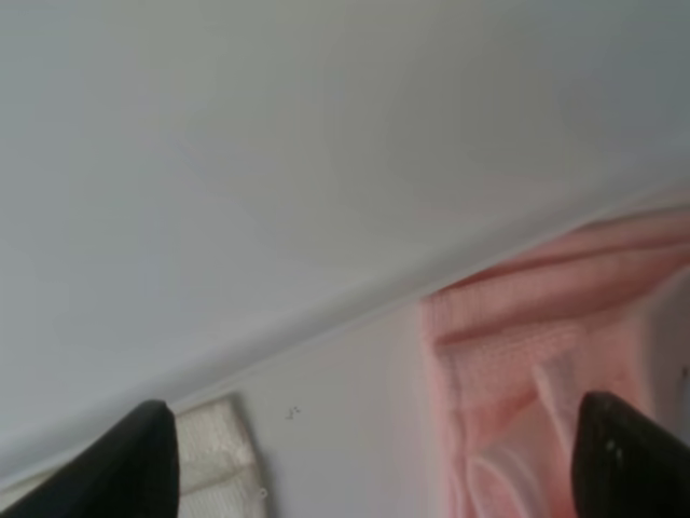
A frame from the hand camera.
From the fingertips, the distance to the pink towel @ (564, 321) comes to 12 centimetres.
